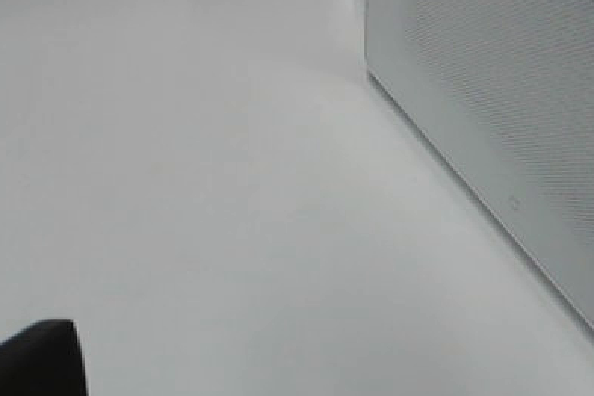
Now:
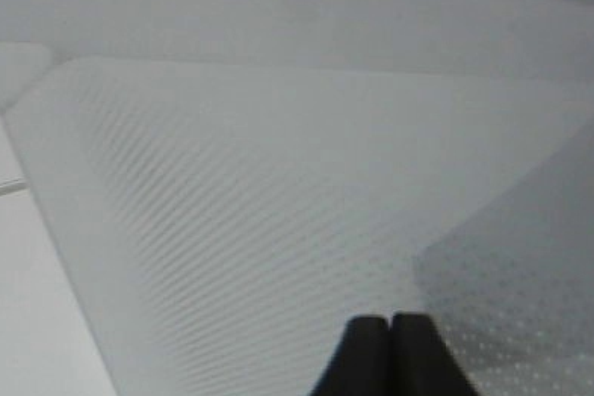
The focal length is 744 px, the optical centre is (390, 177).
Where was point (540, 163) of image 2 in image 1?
out of view
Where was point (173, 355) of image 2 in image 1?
out of view
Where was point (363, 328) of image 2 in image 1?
on the gripper
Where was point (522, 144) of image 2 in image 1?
out of view
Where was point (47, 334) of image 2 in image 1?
out of view
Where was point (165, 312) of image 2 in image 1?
out of view
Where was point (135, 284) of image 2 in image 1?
out of view
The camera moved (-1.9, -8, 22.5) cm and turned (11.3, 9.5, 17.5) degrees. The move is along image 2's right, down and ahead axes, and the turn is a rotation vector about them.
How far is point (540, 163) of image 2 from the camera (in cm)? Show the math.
In image 1: out of view, so can't triangulate
Estimated depth ≈ 9.7 cm
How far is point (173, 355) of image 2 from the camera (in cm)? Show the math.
In image 1: out of view, so can't triangulate
Estimated depth ≈ 22.2 cm
